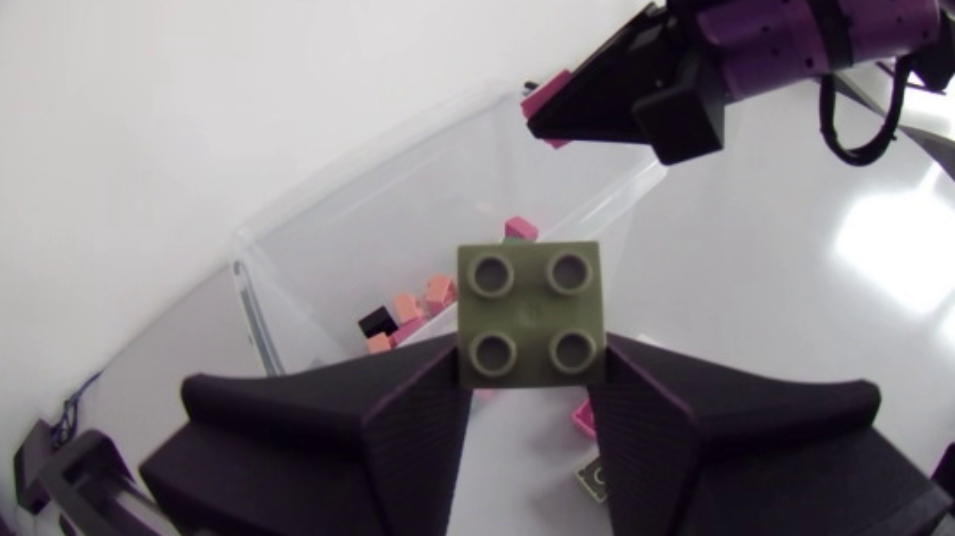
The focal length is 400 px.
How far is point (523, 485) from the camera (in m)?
0.27
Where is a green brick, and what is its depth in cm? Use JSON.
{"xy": [532, 313], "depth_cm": 7.8}
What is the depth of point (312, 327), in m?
0.30
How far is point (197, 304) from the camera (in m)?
0.42
